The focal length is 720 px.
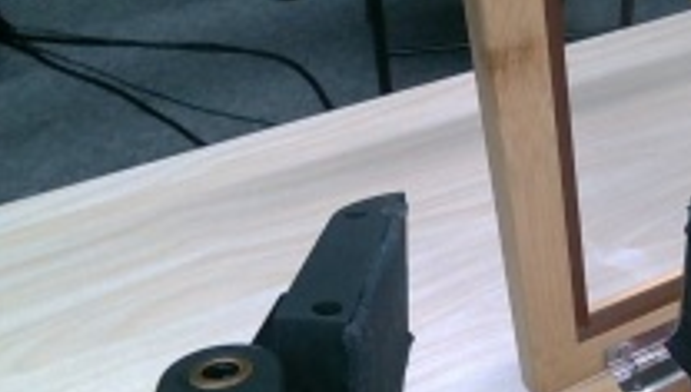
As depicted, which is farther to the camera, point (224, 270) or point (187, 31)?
point (187, 31)

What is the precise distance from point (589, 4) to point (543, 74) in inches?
0.92

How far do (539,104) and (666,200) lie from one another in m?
0.068

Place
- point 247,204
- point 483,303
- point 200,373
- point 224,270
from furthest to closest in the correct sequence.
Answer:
point 247,204
point 224,270
point 483,303
point 200,373

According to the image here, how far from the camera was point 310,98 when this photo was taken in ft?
4.868

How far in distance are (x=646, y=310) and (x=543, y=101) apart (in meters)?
0.093

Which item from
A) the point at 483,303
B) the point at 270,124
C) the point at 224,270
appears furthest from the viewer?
the point at 270,124

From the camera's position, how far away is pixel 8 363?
36.7 centimetres

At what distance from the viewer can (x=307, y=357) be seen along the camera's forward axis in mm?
76

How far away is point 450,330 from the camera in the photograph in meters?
0.345

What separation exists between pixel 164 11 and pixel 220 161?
1.389 meters

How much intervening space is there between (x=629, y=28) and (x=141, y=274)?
0.927ft

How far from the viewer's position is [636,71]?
205mm

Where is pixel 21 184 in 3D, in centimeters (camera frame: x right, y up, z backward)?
(-55.6, 1.8, -140.0)

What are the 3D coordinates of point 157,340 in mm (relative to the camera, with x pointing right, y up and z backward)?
(-87, -69, -364)

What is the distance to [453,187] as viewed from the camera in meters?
0.408

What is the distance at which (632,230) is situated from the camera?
22.7 cm

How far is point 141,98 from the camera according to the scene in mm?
1533

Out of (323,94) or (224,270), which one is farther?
(323,94)

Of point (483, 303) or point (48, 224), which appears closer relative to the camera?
point (483, 303)

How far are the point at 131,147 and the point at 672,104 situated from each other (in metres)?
1.314

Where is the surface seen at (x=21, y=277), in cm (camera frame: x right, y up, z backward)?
(-16.0, -4.2, -40.2)

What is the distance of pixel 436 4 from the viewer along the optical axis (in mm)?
1657
